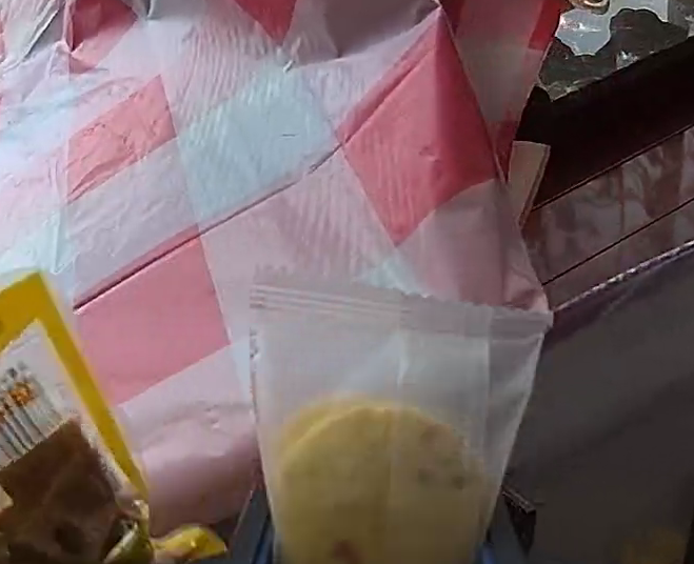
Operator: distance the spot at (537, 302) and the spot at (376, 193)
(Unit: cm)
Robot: around 5.7 cm
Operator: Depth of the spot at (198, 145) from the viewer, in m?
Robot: around 0.246 m
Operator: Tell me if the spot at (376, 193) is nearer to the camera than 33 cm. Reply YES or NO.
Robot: YES
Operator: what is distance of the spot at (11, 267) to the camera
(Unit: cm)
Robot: around 25.6 cm
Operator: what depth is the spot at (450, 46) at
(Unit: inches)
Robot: around 7.4 in
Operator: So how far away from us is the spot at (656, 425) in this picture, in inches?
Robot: around 10.0 in
